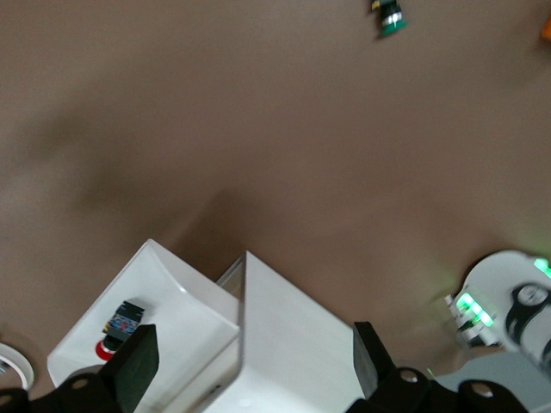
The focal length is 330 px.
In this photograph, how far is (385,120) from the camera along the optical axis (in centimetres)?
54.7

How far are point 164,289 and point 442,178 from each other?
0.499 metres

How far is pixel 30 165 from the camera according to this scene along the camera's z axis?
0.542 metres

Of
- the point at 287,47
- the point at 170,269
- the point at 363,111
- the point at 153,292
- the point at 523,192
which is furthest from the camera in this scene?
the point at 523,192

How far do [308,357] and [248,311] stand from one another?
0.114m

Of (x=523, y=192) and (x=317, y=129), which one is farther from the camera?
(x=523, y=192)

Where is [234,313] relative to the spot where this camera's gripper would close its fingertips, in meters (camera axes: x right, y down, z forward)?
(-0.047, 0.082, 0.283)

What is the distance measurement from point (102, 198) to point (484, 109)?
66.1cm

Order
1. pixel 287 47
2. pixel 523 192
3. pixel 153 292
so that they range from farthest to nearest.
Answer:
1. pixel 523 192
2. pixel 287 47
3. pixel 153 292

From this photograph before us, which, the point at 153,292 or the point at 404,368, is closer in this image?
the point at 404,368

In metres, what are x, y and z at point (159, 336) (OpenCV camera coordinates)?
(-0.176, 0.192, 0.494)

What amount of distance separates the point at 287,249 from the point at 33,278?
1.580 feet

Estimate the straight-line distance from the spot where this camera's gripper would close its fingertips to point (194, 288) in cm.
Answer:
28.0

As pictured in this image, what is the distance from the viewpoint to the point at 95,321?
472 mm

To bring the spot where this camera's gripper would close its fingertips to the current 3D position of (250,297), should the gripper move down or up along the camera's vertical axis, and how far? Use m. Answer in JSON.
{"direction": "down", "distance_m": 0.070}

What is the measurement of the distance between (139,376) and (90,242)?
21.54 inches

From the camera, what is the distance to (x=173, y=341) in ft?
1.626

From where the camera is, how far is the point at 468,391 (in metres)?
0.095

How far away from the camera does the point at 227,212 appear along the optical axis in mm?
593

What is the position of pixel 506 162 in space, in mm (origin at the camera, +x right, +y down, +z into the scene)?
(406, -81, 585)

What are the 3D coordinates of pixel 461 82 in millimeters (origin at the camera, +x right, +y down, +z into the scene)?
(296, -202, 530)

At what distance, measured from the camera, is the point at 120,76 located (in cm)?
50.1

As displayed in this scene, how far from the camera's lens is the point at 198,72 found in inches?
19.88

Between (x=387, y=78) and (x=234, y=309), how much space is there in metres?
0.420

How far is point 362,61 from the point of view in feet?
1.676

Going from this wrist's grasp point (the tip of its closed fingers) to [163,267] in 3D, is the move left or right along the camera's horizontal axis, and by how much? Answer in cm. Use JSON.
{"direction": "left", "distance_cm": 13.2}

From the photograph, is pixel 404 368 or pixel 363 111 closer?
pixel 404 368
